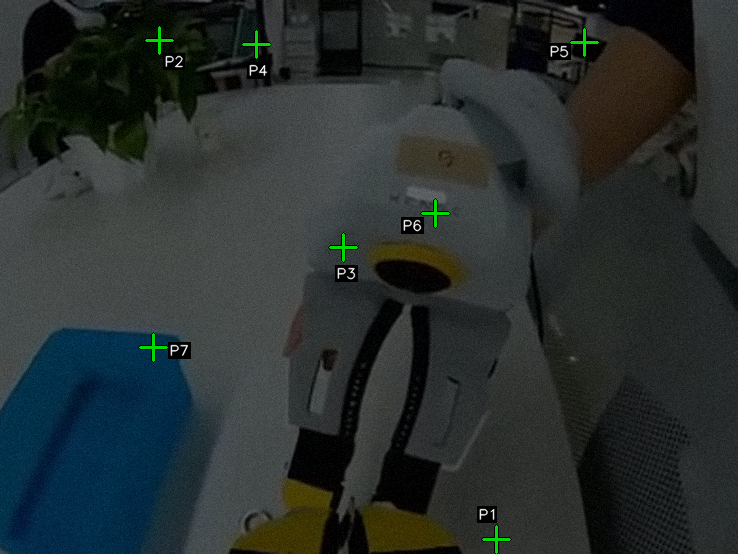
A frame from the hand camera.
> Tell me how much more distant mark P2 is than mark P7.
approximately 27.0 centimetres
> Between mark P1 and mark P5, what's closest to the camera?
mark P1
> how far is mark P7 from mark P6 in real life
approximately 21.7 centimetres
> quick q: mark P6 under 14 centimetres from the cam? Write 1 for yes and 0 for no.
1
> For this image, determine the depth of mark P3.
approximately 11.8 centimetres
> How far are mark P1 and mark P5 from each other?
approximately 529.1 centimetres
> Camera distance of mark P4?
approximately 155.7 centimetres
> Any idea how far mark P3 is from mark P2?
approximately 63.8 centimetres
